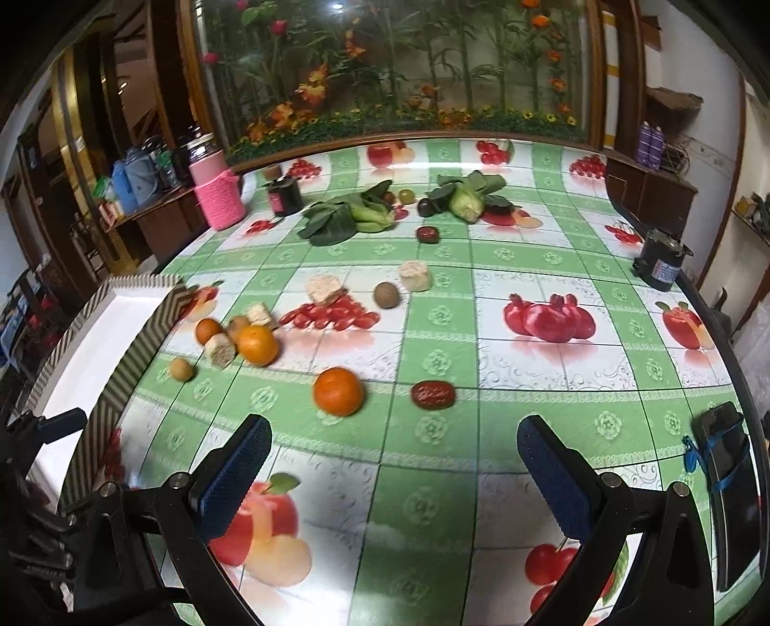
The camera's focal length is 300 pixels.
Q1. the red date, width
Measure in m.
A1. about 0.019 m

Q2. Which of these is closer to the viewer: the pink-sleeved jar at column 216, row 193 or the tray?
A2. the tray

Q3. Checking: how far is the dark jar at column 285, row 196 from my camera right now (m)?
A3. about 0.428 m

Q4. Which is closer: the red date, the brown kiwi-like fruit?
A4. the red date

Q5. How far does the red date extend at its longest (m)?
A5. about 0.029 m

